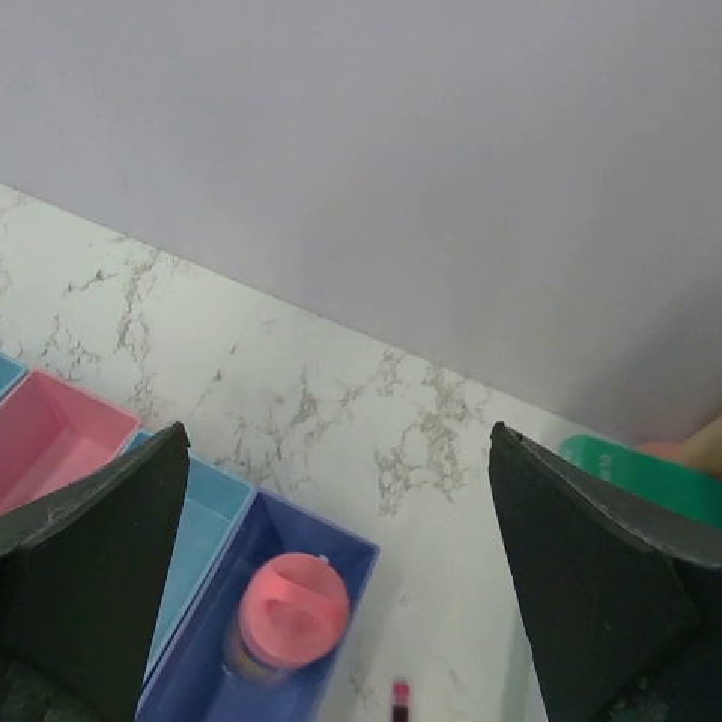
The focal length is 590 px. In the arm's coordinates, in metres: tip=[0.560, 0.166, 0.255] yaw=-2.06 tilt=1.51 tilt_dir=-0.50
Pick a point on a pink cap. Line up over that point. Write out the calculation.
Pink cap: pixel (295, 605)
Spot straight below the gripper: (290, 575)
Error right in the picture ≈ 0.001 m
Error up in the picture ≈ -0.013 m
Picture right, in the arm's axes = (cos(yaw), sin(yaw)) = (cos(-2.06), sin(-2.06)) = (-0.470, -0.883)
Picture up, in the arm's axes = (-sin(yaw), cos(yaw)) = (0.883, -0.470)
Move = error right · picture right + error up · picture up = 0.001 · (-0.470, -0.883) + (-0.013) · (0.883, -0.470) = (-0.012, 0.005) m
New position = tip + move = (0.560, 0.166) + (-0.012, 0.005) = (0.548, 0.171) m
Distance to move = √((-0.012)² + 0.005²) = 0.013 m
Lined up before the move (within 0.02 m)? 0.013 < 0.02, so yes
